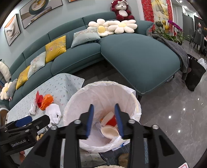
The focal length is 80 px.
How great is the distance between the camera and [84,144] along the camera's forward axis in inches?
6.69

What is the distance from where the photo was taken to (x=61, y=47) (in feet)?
3.14

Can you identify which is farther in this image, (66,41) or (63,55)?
(66,41)

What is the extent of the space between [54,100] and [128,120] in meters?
0.38

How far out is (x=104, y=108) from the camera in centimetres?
42.2

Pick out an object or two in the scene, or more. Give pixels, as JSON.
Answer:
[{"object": "plush bear", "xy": [121, 10]}]

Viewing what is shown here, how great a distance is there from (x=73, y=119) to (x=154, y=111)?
0.68m

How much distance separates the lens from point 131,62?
497 millimetres

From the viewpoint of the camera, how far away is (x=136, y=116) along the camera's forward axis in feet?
0.64

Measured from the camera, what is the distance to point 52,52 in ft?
3.10

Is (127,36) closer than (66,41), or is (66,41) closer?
(127,36)

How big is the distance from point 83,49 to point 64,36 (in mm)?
594

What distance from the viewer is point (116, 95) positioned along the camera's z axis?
33.6 cm

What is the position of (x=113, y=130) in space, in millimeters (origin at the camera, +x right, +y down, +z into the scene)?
(42, 191, 312)

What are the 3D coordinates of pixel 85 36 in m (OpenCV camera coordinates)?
(-0.251, -0.699, 0.925)

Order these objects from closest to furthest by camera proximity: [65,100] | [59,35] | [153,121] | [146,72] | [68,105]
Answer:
[68,105], [65,100], [146,72], [153,121], [59,35]

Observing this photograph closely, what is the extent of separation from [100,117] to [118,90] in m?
0.23

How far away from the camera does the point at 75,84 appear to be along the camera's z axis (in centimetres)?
55.5
